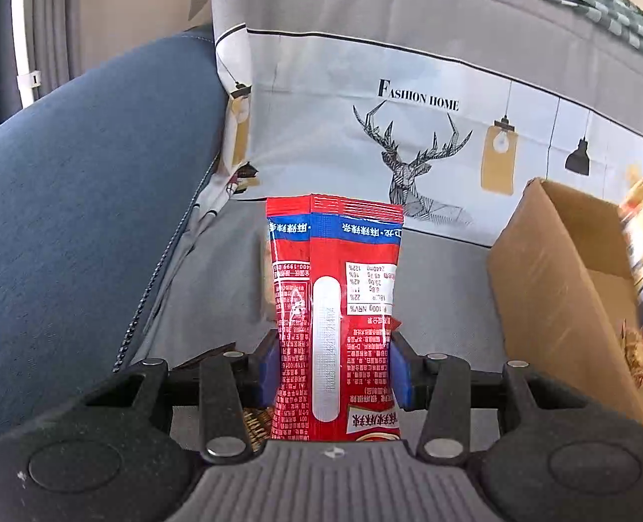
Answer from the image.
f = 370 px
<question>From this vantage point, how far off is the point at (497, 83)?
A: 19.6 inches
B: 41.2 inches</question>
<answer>A</answer>
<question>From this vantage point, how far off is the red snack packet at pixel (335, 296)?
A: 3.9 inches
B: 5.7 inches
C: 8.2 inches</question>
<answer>B</answer>
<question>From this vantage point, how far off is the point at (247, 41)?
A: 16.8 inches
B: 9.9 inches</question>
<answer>A</answer>
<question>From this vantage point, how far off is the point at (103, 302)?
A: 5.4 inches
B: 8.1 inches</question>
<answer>B</answer>
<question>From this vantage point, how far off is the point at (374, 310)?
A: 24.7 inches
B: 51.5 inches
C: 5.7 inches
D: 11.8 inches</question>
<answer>C</answer>
